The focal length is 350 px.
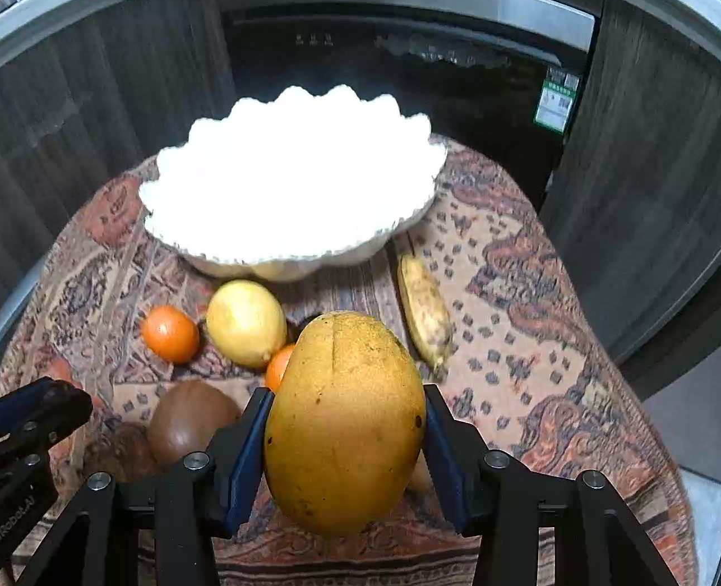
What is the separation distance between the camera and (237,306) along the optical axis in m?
0.213

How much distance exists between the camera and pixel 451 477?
7.1 cm

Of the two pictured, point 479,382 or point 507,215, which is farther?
point 507,215

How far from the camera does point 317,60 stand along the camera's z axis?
464 mm

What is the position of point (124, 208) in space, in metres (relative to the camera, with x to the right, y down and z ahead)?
(-0.302, -0.112, 0.360)

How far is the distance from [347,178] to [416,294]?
17.4 centimetres

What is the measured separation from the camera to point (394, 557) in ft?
0.526

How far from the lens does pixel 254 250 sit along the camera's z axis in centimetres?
22.6

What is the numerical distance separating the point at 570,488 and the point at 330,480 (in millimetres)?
62

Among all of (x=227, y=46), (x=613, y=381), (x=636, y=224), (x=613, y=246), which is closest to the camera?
(x=613, y=381)

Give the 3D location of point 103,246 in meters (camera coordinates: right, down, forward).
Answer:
(-0.298, -0.057, 0.320)

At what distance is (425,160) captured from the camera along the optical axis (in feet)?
0.979

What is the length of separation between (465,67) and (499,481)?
1.560ft

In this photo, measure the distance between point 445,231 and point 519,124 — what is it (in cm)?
23.8

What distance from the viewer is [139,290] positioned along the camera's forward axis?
28.3 centimetres

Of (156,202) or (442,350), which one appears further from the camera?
(156,202)

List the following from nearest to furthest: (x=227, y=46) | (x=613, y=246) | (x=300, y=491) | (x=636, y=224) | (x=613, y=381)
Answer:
1. (x=300, y=491)
2. (x=613, y=381)
3. (x=636, y=224)
4. (x=613, y=246)
5. (x=227, y=46)

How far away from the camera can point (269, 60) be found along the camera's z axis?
494 mm

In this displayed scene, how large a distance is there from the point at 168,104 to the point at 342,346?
25.25 inches

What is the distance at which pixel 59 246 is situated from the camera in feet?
1.070

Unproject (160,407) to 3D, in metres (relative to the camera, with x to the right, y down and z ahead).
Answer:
(-0.122, 0.070, 0.178)

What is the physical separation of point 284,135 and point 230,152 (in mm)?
69
